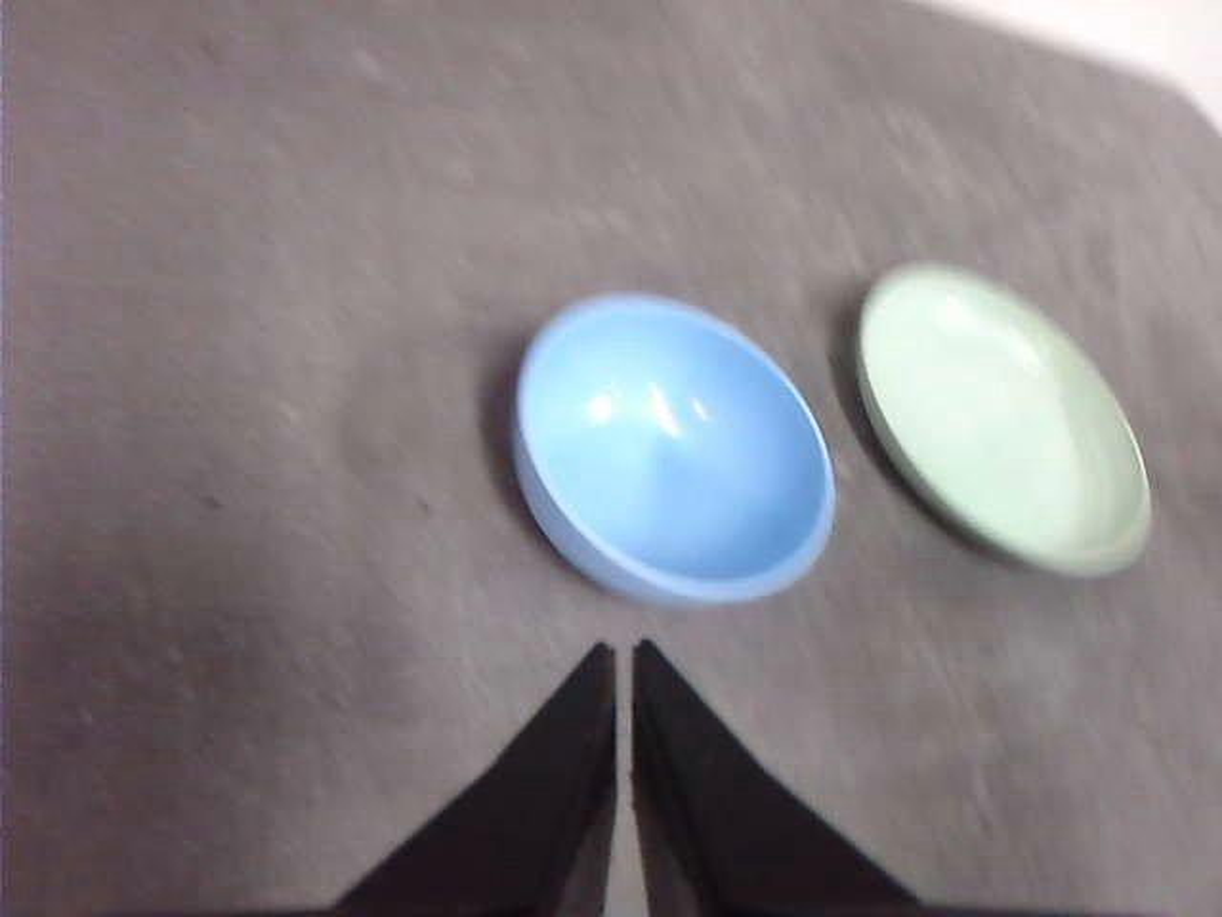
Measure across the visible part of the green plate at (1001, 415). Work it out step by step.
Real span ≈ 20.3 cm
Edges: (869, 292), (1135, 558)
Span in the image = √((1135 − 869)² + (558 − 292)²) = 376 px
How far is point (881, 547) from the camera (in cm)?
42.9
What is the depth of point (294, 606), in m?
0.297
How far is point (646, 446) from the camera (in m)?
0.386
